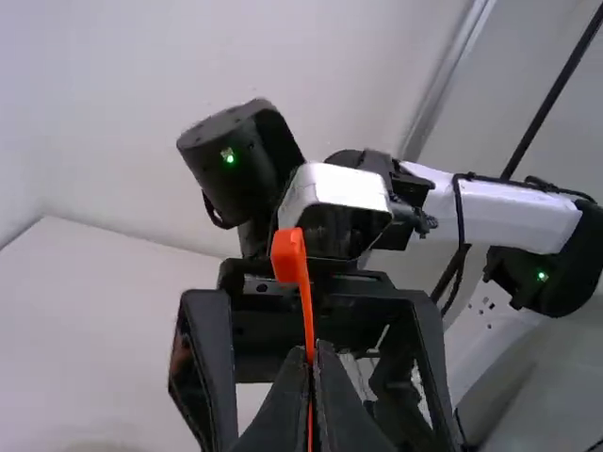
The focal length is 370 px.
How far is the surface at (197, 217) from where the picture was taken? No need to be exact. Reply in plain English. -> Seen from the camera, the surface at (197, 217) lies at a depth of 93cm.
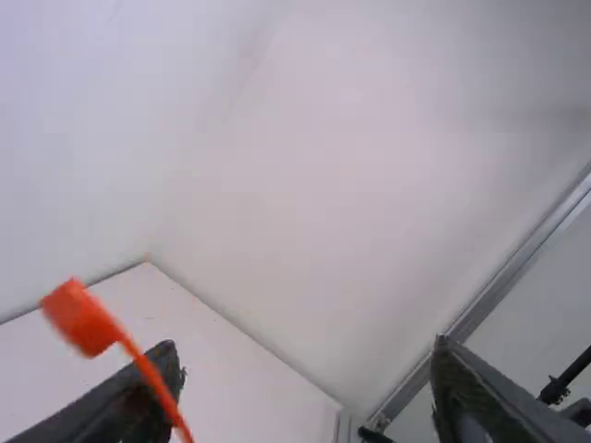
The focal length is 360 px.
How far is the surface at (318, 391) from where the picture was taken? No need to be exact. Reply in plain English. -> Seen from the camera, the surface at (318, 391) lies at a depth of 98cm.
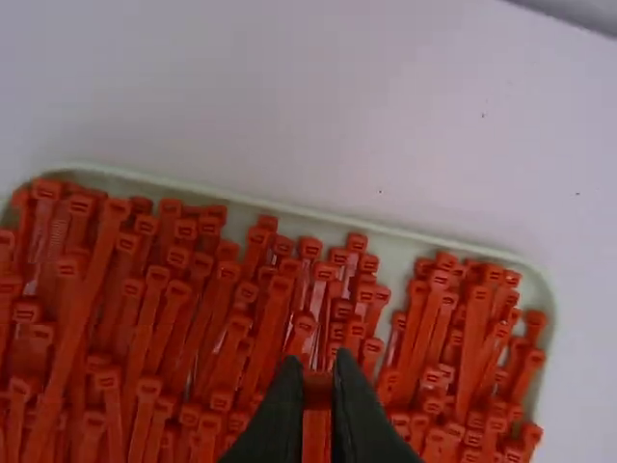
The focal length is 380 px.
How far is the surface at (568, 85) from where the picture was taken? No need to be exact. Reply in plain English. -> Seen from the camera, the surface at (568, 85) lies at a depth of 20cm.
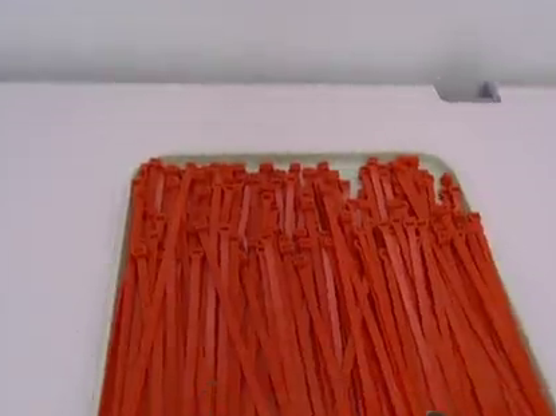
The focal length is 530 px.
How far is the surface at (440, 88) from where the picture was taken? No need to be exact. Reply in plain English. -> Seen from the camera, the surface at (440, 88) lies at a depth of 58cm.
